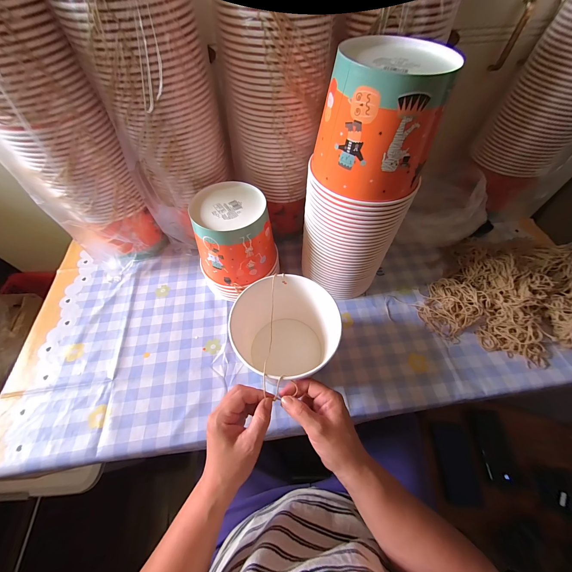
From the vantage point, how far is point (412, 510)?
11.14 inches

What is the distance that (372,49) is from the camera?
29.1 centimetres

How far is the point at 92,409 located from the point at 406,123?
61.5 cm

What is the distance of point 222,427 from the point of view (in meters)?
0.29

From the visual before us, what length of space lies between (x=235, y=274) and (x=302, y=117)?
0.28m

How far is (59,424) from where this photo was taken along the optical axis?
0.41m

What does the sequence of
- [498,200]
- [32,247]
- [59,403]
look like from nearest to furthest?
[59,403] < [498,200] < [32,247]

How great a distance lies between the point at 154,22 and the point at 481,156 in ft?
2.20

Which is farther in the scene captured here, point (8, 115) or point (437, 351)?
point (437, 351)

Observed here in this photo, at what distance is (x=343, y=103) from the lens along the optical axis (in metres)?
0.28

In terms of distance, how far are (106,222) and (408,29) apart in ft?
1.92

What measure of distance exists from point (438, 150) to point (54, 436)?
98.8 centimetres

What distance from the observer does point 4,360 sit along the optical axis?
1.987 ft

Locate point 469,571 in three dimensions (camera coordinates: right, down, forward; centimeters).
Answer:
(19.0, 29.4, 25.6)

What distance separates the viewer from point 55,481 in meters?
0.65

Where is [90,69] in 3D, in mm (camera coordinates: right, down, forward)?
(-260, -288, 330)

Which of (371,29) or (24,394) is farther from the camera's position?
(24,394)

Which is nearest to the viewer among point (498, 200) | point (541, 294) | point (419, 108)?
point (419, 108)

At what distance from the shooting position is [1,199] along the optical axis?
0.81 m

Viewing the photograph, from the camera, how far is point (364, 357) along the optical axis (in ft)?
1.54

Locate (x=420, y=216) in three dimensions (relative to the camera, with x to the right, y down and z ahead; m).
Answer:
(0.296, -0.152, 0.545)

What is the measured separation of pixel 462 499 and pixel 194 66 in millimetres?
1001
